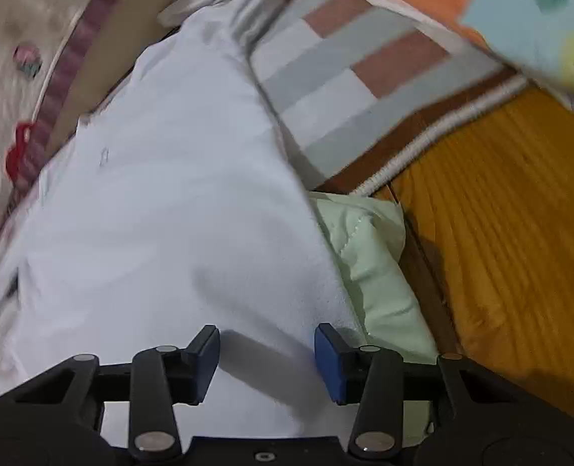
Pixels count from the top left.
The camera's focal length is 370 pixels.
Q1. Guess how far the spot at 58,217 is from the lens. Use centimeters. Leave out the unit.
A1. 49.6

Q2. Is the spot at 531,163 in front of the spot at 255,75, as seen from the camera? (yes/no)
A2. yes

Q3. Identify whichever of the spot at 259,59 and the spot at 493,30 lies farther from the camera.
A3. spot at 259,59

